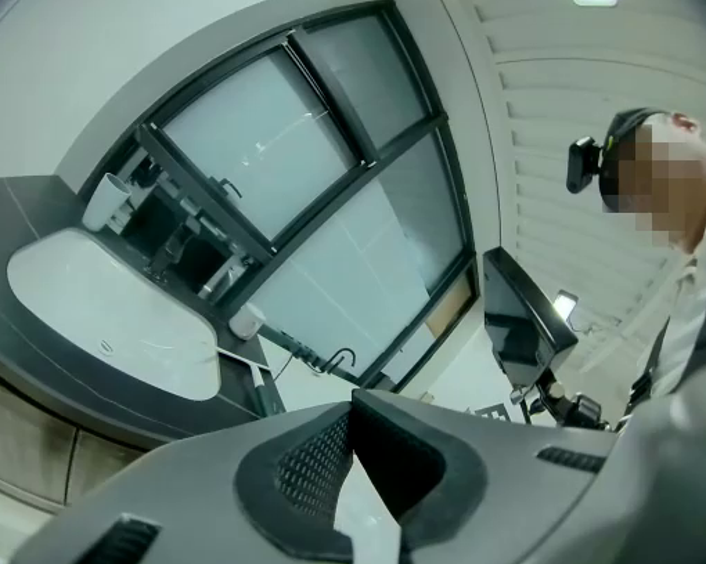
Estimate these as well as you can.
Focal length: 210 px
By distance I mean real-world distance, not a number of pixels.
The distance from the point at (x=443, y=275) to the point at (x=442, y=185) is 3.3 feet.
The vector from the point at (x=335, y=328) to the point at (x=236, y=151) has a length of 4.4 feet.
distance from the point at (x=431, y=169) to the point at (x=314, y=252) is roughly 3.9 feet
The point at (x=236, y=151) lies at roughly 2.7 feet from the camera.
